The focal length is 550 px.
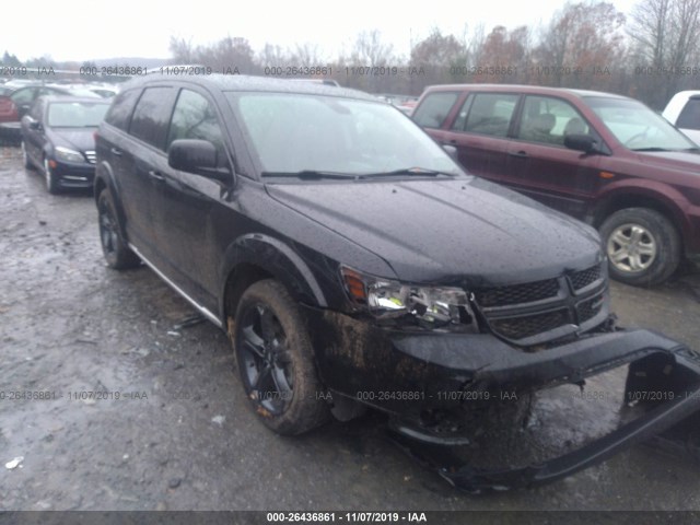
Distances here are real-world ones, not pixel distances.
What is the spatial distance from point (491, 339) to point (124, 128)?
3927 millimetres

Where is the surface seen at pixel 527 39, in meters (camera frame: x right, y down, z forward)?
(9.93, -12.44, 30.45)

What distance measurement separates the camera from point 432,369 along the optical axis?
2.18m

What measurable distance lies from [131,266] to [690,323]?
17.0 ft

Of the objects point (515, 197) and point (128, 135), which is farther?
point (128, 135)

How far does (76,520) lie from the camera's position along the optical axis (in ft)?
7.79

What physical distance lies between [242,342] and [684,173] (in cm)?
453

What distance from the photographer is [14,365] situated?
3600 mm

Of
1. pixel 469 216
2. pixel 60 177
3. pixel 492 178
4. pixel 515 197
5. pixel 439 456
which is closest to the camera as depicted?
pixel 439 456

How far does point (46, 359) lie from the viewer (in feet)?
12.2

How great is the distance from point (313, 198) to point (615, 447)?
1.83 meters

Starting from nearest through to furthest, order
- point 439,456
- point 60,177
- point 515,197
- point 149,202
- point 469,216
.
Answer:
point 439,456
point 469,216
point 515,197
point 149,202
point 60,177

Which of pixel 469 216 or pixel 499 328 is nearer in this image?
pixel 499 328

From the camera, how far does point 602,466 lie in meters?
2.88

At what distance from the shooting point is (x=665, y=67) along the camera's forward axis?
22.5 metres

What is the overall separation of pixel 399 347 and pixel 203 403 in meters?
1.57

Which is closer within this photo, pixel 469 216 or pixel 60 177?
pixel 469 216

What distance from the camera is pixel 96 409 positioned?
10.4 feet

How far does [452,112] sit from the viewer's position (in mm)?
7238

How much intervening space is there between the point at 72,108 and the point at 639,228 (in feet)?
30.7

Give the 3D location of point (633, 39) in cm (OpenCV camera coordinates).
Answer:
(1345, -1055, 2583)

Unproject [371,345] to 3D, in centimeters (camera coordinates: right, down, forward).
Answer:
(9, 35, 231)

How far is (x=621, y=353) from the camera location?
8.20ft
